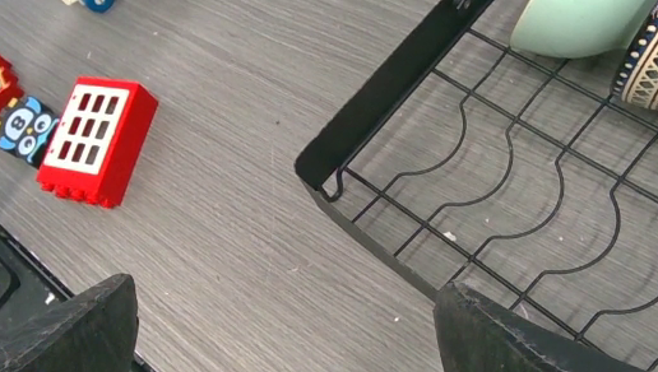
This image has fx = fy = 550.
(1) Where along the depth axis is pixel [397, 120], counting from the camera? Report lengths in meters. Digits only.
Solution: 0.401
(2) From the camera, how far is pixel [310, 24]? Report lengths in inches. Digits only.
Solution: 17.9
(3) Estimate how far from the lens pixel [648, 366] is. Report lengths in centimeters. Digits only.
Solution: 30.3
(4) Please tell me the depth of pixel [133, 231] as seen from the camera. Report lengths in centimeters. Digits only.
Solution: 42.4
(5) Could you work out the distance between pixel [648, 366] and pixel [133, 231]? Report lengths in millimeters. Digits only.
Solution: 355
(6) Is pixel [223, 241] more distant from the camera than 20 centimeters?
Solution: Yes
